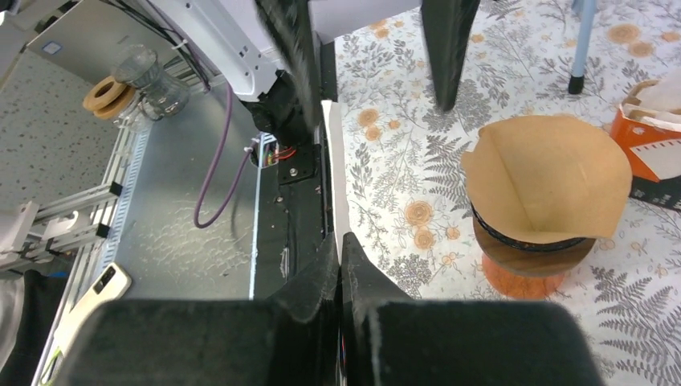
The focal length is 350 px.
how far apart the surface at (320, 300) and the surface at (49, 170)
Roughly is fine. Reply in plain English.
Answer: Straight-line distance, the surface at (320, 300) to the surface at (49, 170): 240 cm.
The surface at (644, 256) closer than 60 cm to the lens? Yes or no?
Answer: yes
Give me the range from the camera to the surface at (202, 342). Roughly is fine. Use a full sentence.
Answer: The z-distance from the camera to the surface at (202, 342) is 3 cm.
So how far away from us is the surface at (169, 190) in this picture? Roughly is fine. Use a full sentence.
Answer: Looking through the camera, the surface at (169, 190) is about 74 cm away.
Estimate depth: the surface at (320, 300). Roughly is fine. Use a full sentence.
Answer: The camera is separated from the surface at (320, 300) by 8 cm.
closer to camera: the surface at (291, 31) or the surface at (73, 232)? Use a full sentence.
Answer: When the surface at (291, 31) and the surface at (73, 232) are compared by distance to the camera, the closer is the surface at (291, 31).
